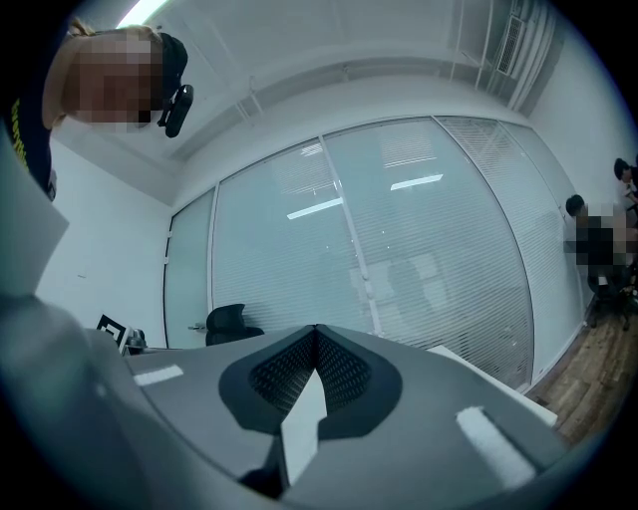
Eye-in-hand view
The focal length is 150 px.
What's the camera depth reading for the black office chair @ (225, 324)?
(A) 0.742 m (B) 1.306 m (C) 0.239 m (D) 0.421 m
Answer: (A)
